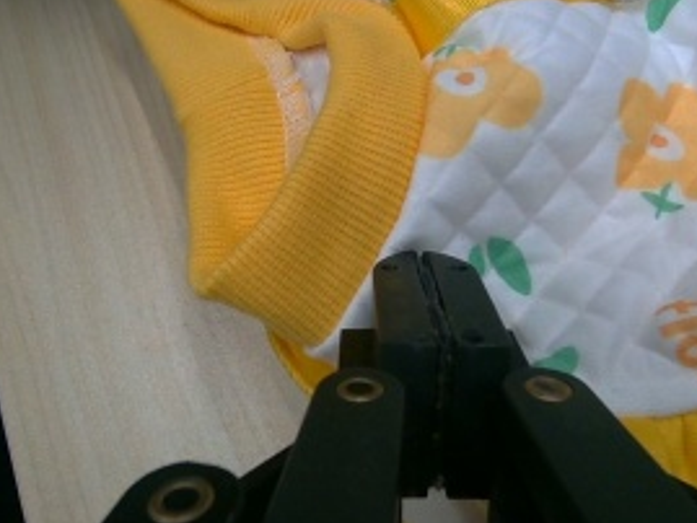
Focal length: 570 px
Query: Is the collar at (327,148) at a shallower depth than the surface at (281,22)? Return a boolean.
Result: True
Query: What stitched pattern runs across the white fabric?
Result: The white fabric has a quilted diamond pattern.
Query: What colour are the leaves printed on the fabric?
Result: Green
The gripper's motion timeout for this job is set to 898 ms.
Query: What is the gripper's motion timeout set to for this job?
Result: 898 ms
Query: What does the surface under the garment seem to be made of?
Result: It seems to be made of pale wood or a wood-look laminate.
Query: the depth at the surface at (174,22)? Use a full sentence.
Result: The surface at (174,22) is at a depth of 0.117 meters.
